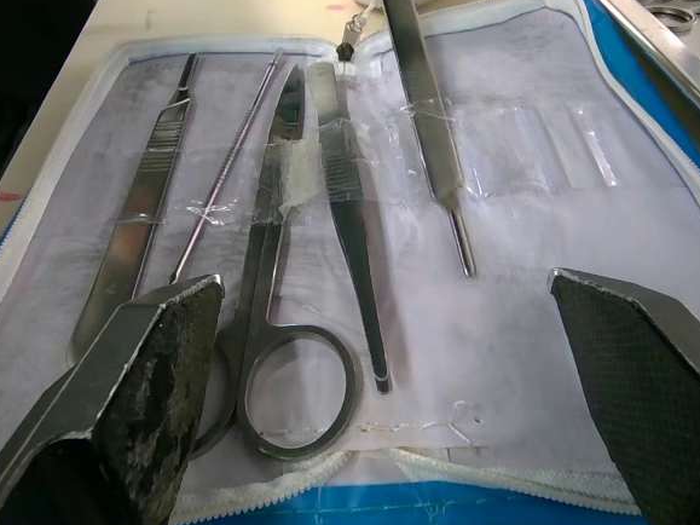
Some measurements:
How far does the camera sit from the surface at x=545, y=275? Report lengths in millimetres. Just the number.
109
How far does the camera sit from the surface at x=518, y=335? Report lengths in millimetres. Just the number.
100
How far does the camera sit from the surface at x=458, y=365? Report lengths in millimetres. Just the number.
97
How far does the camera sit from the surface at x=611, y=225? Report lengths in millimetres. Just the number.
115
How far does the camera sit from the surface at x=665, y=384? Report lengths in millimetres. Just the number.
66
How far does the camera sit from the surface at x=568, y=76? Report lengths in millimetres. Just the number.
153
